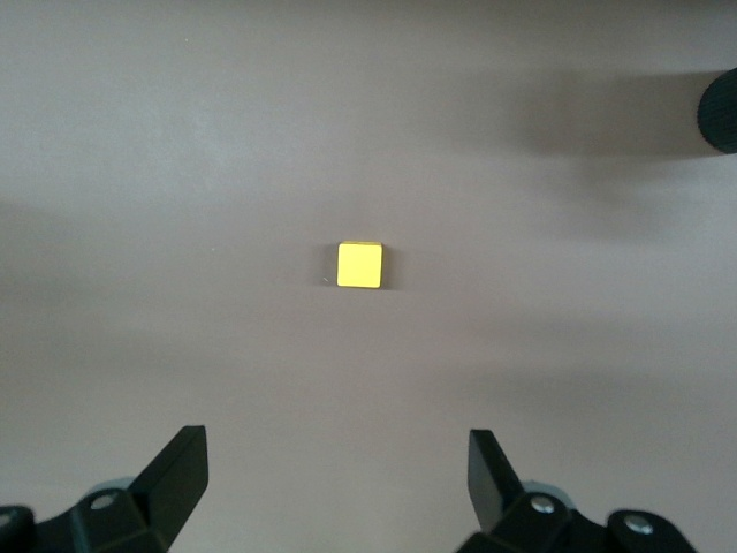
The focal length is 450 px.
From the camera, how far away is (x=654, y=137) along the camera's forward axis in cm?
52.5

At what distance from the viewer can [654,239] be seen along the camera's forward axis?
0.543 meters

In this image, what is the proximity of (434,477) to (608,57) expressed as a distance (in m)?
0.569

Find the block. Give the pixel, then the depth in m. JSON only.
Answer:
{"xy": [359, 266], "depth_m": 0.516}

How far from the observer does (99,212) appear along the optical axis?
572mm

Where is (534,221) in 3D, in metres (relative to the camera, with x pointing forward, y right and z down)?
(0.547, 0.201, -0.070)

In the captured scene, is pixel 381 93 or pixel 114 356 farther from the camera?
pixel 114 356

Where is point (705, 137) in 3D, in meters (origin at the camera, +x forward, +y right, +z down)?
(0.518, 0.392, -0.165)

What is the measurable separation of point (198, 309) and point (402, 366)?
10.96 inches

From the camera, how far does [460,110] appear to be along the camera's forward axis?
53.2 cm

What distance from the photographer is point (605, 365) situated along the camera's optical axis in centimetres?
56.9

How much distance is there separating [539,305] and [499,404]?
140 mm

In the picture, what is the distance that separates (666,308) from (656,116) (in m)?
0.233

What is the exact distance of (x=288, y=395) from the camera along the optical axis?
59.7 centimetres

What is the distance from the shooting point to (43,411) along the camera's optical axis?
2.029 ft

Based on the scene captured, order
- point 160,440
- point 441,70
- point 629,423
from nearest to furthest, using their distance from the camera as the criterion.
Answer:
1. point 441,70
2. point 629,423
3. point 160,440

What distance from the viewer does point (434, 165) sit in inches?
21.38

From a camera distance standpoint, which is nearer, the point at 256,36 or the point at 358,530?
the point at 256,36
